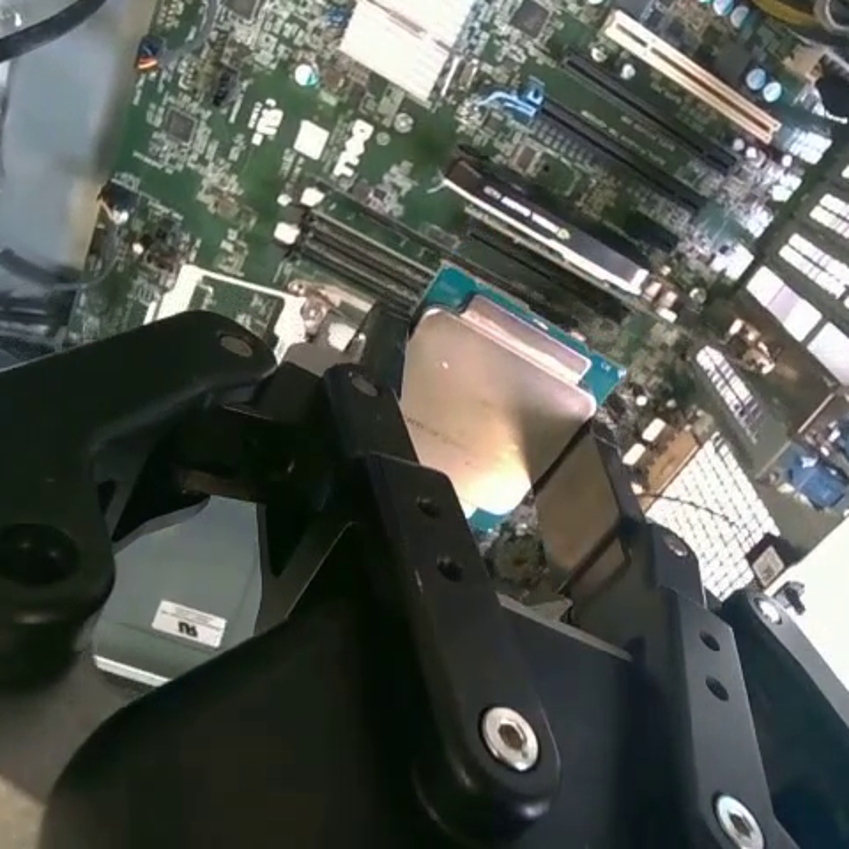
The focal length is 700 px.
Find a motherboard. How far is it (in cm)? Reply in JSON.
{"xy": [593, 154], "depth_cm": 31.4}
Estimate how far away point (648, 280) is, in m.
0.285
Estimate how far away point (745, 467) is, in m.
0.315
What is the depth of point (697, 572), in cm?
11.4
